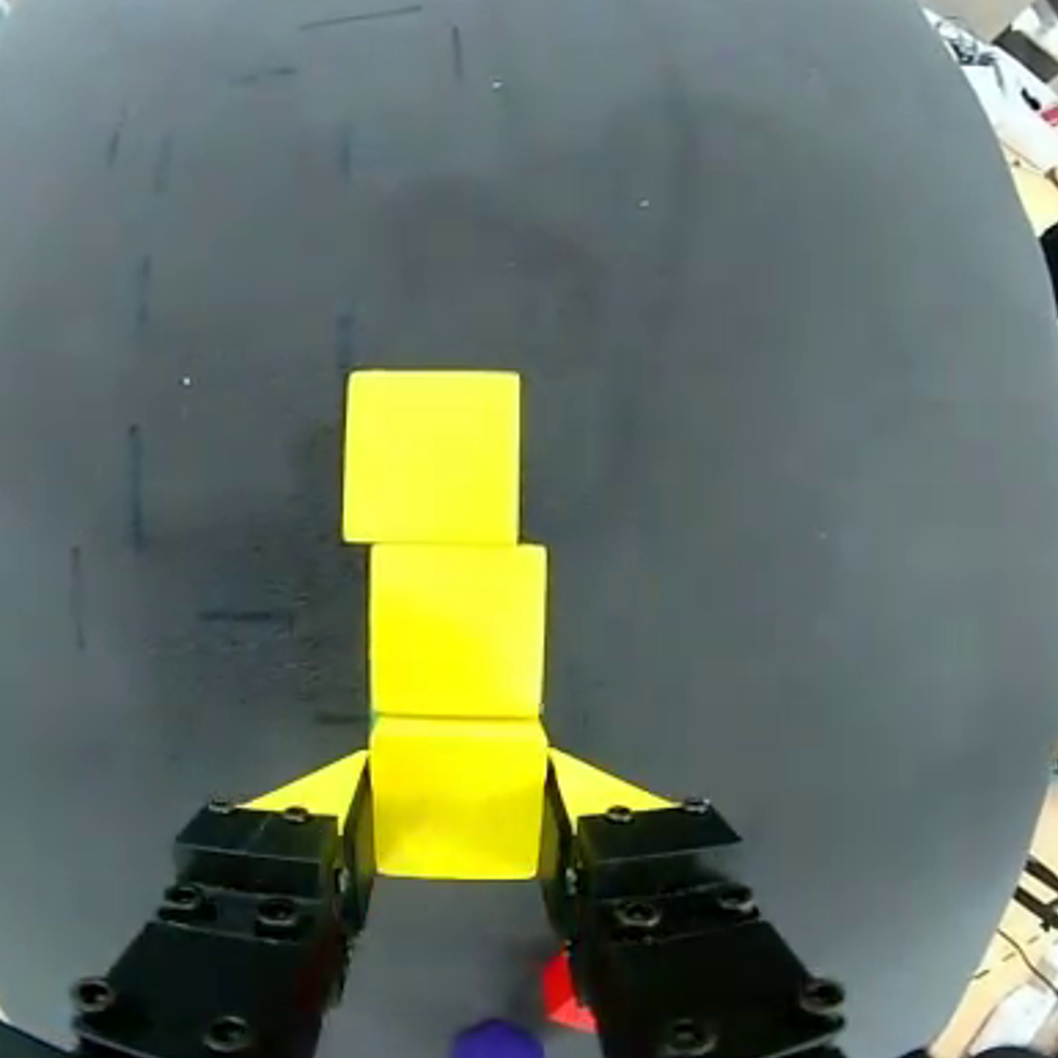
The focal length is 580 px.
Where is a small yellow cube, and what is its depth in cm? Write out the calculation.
Location: (457, 611)
Edges: (372, 630), (542, 634)
Apparent span = √((542 − 372)² + (634 − 630)²) = 170 px
True span ≈ 2.8 cm
Depth = focal length × true span / apparent span = 580 × 2.8 / 170 = 9.6 cm
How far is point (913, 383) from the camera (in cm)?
18.0
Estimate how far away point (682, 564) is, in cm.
18.6
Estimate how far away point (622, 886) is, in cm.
7.1
